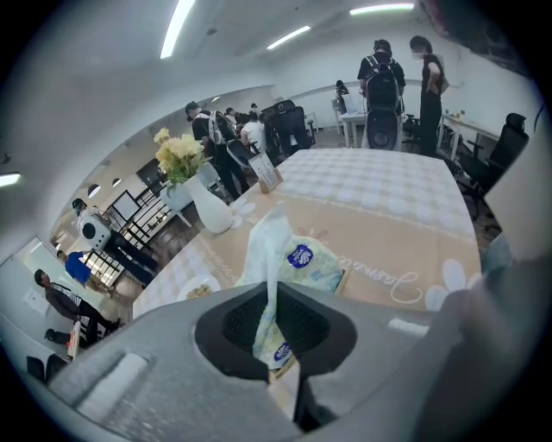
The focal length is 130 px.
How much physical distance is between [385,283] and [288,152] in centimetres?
220.7

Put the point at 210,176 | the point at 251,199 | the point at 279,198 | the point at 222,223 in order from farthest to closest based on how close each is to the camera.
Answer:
the point at 210,176 > the point at 251,199 > the point at 279,198 > the point at 222,223

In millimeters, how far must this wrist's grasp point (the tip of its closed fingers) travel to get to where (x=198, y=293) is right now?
280

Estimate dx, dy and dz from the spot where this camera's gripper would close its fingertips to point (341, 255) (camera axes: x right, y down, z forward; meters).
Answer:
(0.127, 0.019, 0.131)

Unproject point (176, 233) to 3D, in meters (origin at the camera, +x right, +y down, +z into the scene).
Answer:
(-1.953, 0.288, 2.247)

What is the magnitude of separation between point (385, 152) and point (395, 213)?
0.426 metres

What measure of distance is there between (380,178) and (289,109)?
5.739 ft

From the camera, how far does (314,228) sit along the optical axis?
0.314 metres

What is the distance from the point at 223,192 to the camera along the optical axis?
2474 mm

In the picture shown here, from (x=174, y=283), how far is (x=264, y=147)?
235.9 cm

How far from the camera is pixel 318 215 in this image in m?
0.340

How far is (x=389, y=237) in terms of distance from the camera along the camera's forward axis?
0.220 meters

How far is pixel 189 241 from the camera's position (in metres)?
1.898

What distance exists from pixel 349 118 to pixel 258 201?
194.8 cm

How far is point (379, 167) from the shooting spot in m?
0.395

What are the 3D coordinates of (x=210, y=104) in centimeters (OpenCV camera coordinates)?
(-248.6, -451.1, 385.0)

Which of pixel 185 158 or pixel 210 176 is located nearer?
pixel 185 158

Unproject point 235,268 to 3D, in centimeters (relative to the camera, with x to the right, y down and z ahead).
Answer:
(-9.5, 12.4, 30.6)

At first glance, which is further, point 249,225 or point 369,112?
point 369,112

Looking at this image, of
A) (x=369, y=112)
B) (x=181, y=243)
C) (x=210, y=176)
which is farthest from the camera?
(x=210, y=176)

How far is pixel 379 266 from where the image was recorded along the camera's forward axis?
194 millimetres

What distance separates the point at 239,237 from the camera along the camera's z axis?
38.6 centimetres

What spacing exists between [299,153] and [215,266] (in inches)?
29.74

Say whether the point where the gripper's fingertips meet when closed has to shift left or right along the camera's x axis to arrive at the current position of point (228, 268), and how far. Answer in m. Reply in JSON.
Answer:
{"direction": "left", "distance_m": 0.126}

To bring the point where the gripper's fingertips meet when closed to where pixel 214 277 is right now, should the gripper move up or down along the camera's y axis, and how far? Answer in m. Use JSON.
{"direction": "down", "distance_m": 0.092}

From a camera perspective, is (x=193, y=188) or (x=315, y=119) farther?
(x=315, y=119)

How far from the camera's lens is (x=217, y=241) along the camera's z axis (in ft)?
1.336
